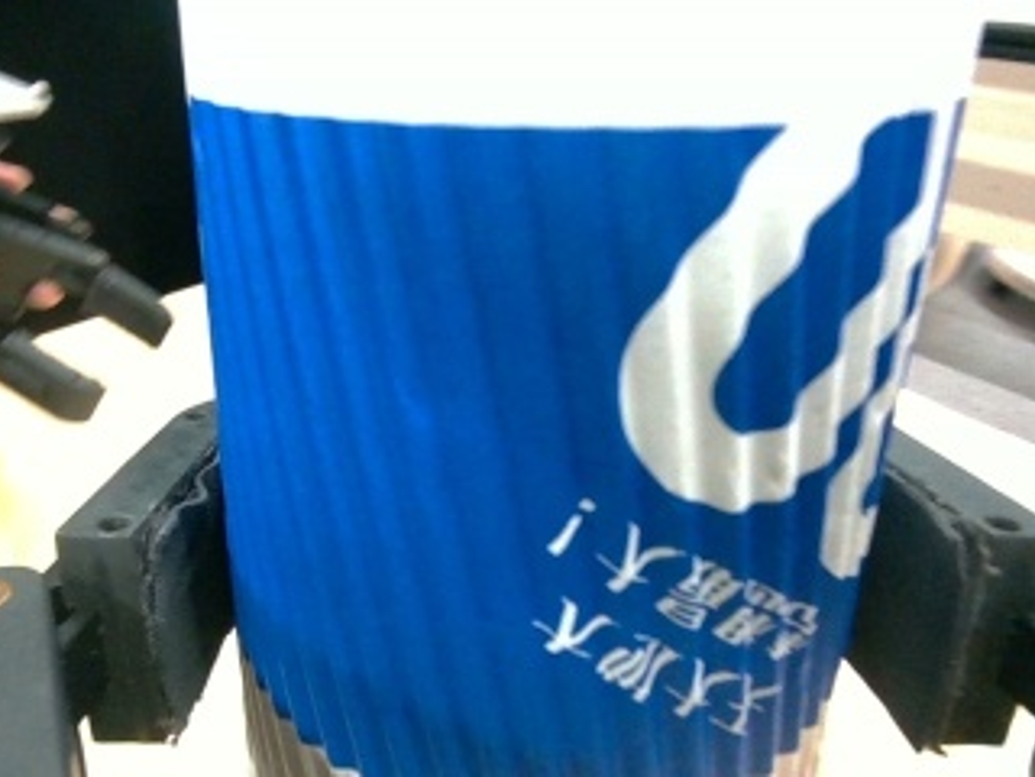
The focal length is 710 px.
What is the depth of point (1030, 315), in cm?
170.3
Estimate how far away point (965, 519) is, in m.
0.065
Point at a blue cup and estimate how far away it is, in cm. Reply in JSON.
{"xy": [519, 403], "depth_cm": 4.6}
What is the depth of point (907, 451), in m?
0.075
